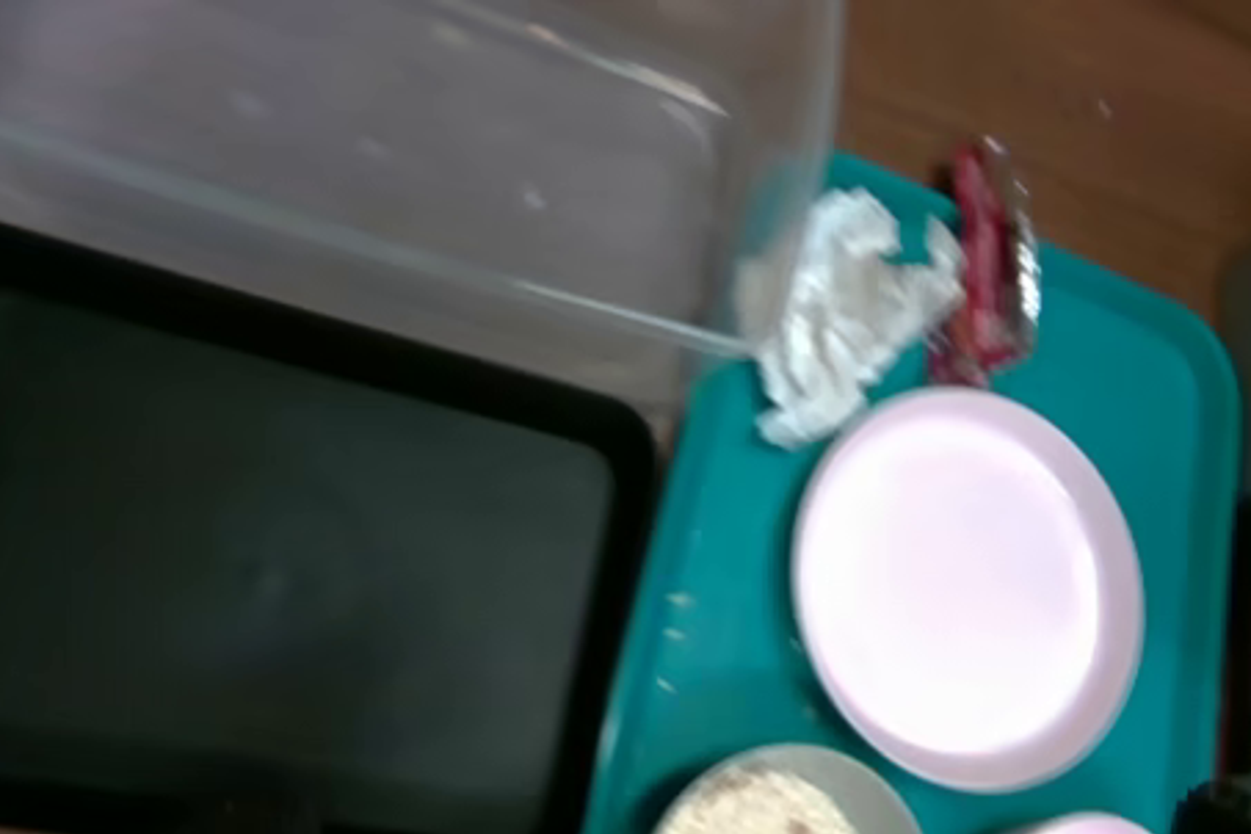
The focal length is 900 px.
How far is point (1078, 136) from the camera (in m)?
0.530
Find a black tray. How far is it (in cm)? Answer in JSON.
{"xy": [252, 528], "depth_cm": 33.7}
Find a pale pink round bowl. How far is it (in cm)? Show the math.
Position in the image: (970, 592)
Endpoints: (829, 452), (1106, 729)
Size in pixels = √((1106 − 829)² + (729 − 452)²) = 392 px
Physical size ≈ 18.8 cm
Distance from the camera = focal length × physical size / size in pixels = 900 × 18.8 / 392 = 43.2 cm
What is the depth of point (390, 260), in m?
0.283
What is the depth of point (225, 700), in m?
0.323
